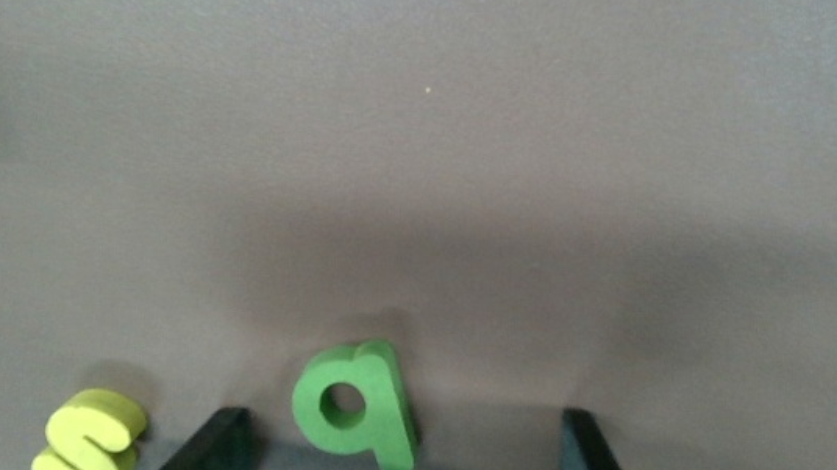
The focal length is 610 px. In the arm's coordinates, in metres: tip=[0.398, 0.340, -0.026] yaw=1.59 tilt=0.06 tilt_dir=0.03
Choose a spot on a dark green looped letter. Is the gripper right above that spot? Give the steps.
Dark green looped letter: pixel (356, 408)
Where the gripper would land: (409, 428)
Gap right in the image ≈ -0.011 m
Gap up in the image ≈ 0.016 m
Image right, in the arm's axes = (cos(yaw), sin(yaw)) = (cos(1.59), sin(1.59)) = (-0.019, 1.000)
Image up, in the arm's axes = (-sin(yaw), cos(yaw)) = (-1.000, -0.019)
Move = gap right * image right + gap up * image up = -0.011 * (-0.019, 1.000) + 0.016 * (-1.000, -0.019) = (-0.016, -0.011) m
New position = tip + move = (0.398, 0.340) + (-0.016, -0.011) = (0.382, 0.329) m
Distance to move = sqrt((-0.016)^2 + (-0.011)^2) = 0.019 m
Lined up (within 0.02 m)? 0.019 < 0.02, so yes
